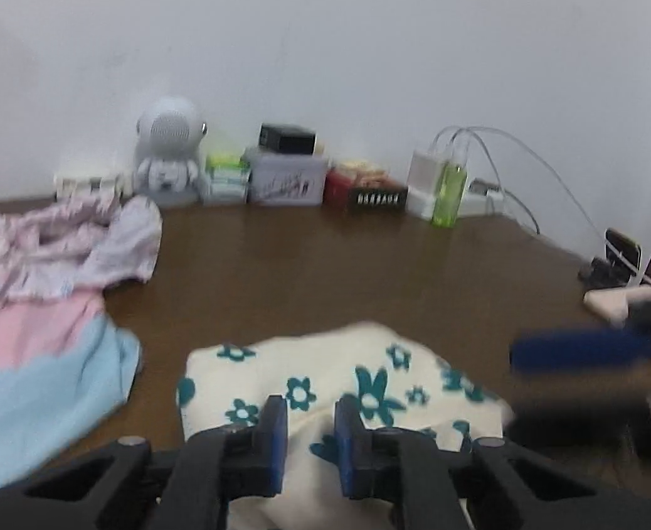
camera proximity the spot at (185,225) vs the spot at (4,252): the spot at (4,252)
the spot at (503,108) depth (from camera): 78 cm
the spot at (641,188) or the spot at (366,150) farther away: the spot at (641,188)
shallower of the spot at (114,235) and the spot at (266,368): the spot at (266,368)
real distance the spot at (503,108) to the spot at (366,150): 29 cm
